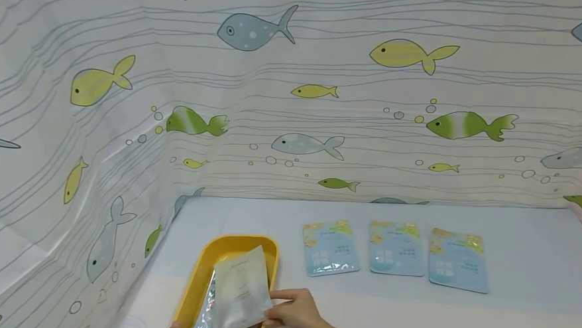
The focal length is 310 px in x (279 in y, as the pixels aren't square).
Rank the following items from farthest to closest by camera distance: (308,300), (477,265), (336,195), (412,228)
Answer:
(336,195) > (412,228) > (477,265) > (308,300)

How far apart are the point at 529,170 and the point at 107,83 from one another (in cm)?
87.0

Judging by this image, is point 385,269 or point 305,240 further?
point 305,240

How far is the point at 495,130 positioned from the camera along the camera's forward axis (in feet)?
1.987

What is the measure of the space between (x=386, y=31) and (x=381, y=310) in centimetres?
56.2

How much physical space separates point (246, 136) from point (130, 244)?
0.331 meters

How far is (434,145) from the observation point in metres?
0.649

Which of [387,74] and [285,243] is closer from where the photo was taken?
[387,74]

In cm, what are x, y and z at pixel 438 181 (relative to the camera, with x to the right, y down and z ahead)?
(35.6, 4.7, 72.0)

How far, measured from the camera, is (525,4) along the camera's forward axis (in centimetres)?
45.0

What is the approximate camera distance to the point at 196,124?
2.246 ft

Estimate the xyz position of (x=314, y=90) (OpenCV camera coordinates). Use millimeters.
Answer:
(47, -161, 610)

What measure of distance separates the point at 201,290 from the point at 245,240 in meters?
0.132

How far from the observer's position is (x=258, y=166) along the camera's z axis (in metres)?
0.786

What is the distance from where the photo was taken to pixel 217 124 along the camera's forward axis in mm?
668

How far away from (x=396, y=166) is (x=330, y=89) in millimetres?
257

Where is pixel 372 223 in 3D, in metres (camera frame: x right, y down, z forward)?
(0.198, 0.161, 0.735)

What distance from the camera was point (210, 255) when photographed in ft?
2.158

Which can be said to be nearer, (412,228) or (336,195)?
(412,228)

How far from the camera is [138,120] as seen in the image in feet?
2.021

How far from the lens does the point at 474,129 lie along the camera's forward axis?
0.610 meters

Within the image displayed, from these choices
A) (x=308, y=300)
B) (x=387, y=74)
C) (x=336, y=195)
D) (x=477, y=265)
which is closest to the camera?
(x=308, y=300)

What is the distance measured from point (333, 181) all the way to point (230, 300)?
1.224 ft
